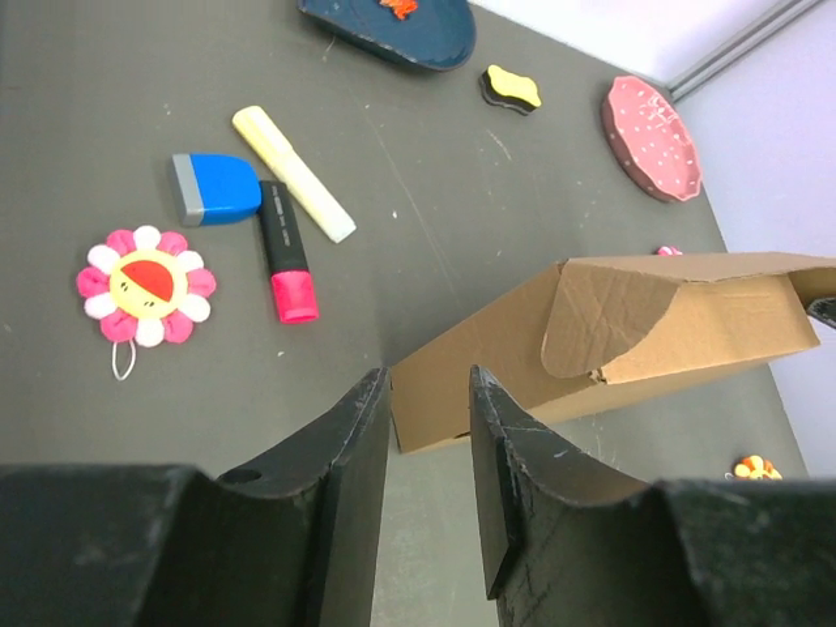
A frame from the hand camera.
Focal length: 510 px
Prompt: distance camera the marker at (291,281)
Report lengths in centimetres.
Response: 34.1 cm

Prompt: distance camera the brown cardboard box at (602,333)
Report lengths in centimetres.
Response: 22.1 cm

Prompt: The brown cardboard box at (602,333) - right of the hand or not?
Response: Yes

Prompt: How far is the marker at (291,281) displaced sideways from the gripper fingers? Report lengths in centimetres.
Response: 9.1 cm to the left

